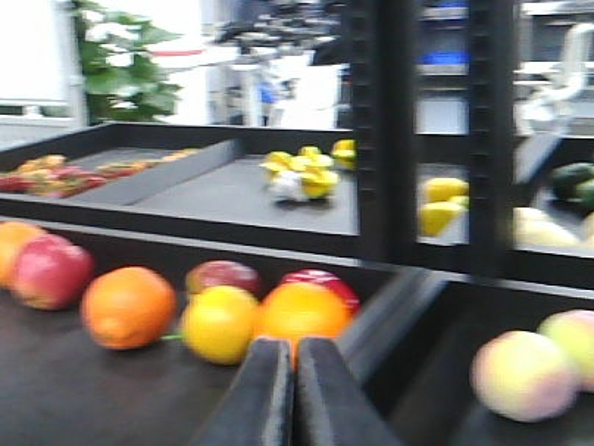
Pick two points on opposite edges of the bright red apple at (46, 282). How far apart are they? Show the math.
True span ≈ 9.4 cm
Edge pixels: (34, 307), (68, 240)
Span in the image = √((68 − 34)² + (307 − 240)²) = 75 px
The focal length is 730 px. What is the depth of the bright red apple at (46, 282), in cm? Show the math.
Distance from the camera = focal length × true span ÷ span in the image = 730 × 9.4 ÷ 75 = 91.5 cm
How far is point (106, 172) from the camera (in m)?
1.62
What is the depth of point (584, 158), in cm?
146.9
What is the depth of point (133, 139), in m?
2.01
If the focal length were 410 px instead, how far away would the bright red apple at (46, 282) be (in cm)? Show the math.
Distance from the camera = focal length × true span ÷ span in the image = 410 × 9.4 ÷ 75 = 51.4 cm
